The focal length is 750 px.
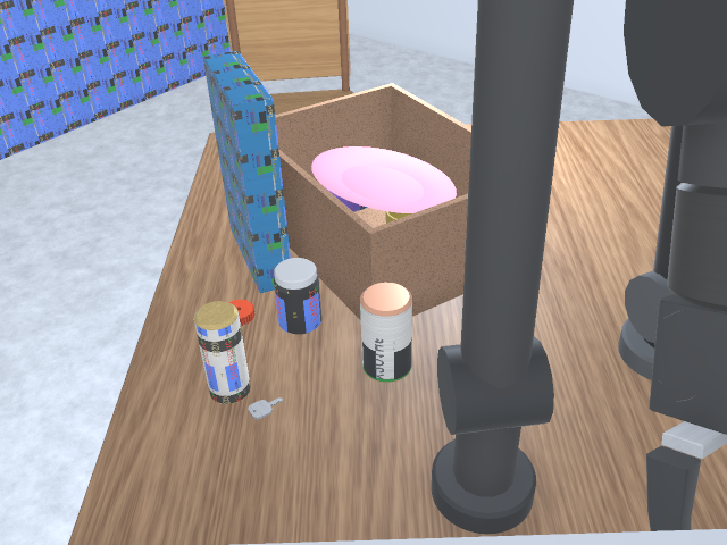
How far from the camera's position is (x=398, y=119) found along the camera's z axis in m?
1.369

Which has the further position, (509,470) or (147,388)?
(147,388)

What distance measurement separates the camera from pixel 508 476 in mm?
783

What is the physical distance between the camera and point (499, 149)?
566 millimetres

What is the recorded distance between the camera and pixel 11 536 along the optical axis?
5.906ft

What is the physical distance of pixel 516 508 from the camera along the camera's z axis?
782mm

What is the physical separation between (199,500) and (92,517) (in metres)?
0.117

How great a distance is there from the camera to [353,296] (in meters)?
1.079

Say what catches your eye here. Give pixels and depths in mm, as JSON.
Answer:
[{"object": "plate", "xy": [382, 178], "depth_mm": 1230}, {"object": "box", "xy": [249, 164], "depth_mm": 1016}, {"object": "can", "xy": [223, 352], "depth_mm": 903}, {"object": "jar", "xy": [298, 295], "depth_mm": 1017}]

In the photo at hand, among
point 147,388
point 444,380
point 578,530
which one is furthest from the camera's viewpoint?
point 147,388

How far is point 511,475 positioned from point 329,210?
44.7 centimetres

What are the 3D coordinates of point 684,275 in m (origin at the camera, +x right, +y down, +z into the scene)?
(0.134, 0.001, 0.310)

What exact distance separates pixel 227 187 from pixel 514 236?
2.281 feet

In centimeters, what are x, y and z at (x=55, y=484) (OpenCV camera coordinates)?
(-79.2, 54.4, 192.1)

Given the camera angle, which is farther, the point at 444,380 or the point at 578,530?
the point at 578,530

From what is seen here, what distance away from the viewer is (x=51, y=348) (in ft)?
7.696

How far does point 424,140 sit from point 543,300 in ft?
1.245

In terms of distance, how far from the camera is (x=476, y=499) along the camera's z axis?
0.791m
